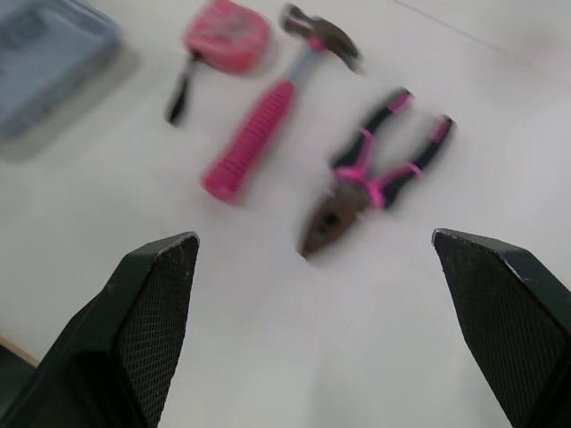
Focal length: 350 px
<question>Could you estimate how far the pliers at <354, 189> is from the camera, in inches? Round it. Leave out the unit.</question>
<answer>8</answer>
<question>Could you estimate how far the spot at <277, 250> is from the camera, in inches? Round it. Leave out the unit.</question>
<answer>8</answer>
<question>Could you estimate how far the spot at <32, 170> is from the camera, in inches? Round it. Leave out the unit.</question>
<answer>8</answer>
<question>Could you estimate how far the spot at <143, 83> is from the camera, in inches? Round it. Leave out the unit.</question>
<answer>10</answer>
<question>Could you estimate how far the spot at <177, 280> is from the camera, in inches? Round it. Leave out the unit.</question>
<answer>3</answer>
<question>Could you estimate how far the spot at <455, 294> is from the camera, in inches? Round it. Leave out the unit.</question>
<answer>4</answer>
